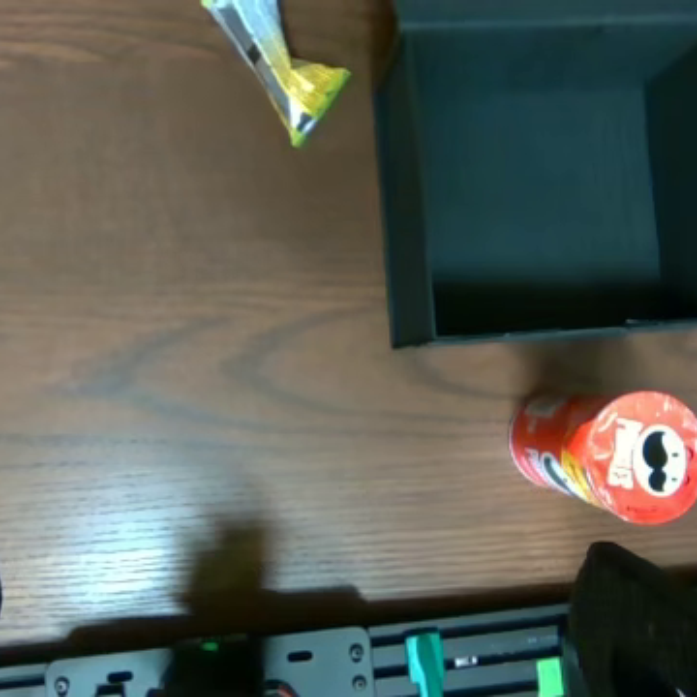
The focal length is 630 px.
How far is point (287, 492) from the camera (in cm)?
41.9
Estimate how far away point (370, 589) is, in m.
0.420
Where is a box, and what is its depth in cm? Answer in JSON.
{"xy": [568, 229], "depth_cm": 43.7}
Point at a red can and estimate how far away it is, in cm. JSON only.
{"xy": [614, 452], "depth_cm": 33.4}
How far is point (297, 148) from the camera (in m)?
0.430
